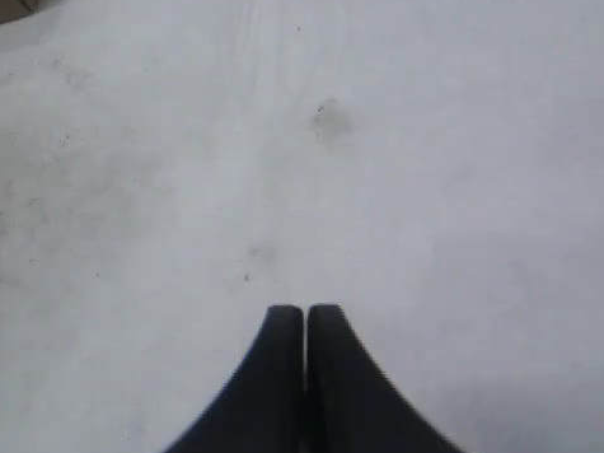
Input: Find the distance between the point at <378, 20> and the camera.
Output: The camera is 26.8 cm from the point at <378, 20>.
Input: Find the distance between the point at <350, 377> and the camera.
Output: The camera is 9.1 cm from the point at <350, 377>.
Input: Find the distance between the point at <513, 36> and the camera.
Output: The camera is 24.2 cm from the point at <513, 36>.
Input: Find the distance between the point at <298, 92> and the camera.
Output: The camera is 26.1 cm from the point at <298, 92>.
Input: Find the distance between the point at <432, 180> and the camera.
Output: The camera is 22.0 cm from the point at <432, 180>.
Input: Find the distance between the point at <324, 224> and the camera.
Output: The camera is 22.4 cm from the point at <324, 224>.
